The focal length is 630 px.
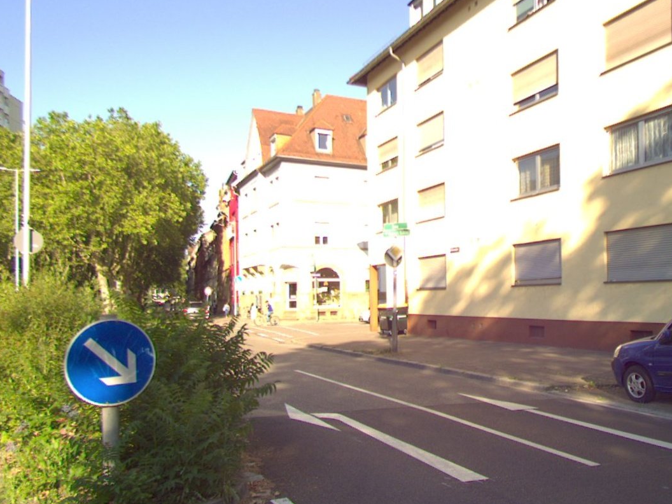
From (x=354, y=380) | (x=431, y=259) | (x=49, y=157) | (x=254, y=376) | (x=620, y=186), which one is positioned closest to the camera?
(x=254, y=376)

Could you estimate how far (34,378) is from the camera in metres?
5.88

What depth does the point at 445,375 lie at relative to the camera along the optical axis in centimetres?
1431

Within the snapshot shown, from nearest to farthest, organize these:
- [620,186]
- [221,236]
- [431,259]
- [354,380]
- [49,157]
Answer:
1. [354,380]
2. [620,186]
3. [431,259]
4. [49,157]
5. [221,236]

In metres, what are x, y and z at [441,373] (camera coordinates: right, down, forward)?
(2.47, 2.74, 14.50)

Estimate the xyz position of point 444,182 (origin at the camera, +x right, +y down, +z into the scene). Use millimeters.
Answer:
(4233, -2622, 24334)

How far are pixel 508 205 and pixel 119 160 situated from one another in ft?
102

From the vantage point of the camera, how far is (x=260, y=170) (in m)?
50.4

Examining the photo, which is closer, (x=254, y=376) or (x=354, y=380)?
(x=254, y=376)

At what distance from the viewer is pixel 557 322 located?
1793cm

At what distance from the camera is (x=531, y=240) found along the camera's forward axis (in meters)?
19.1

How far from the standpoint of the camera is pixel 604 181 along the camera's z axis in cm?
1616

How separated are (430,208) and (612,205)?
34.1ft

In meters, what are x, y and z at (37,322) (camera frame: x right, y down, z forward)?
(-2.93, 0.70, 6.86)

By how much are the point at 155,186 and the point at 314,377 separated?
116 ft

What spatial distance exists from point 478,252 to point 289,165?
27.3m

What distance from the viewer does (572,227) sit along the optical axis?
1732cm

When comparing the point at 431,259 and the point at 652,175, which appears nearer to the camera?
the point at 652,175

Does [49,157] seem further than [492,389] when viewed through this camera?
Yes

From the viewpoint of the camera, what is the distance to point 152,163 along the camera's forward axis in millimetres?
45050

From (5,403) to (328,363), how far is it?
12001mm

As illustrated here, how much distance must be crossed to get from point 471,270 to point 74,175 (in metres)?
28.8

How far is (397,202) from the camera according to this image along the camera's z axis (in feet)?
92.9
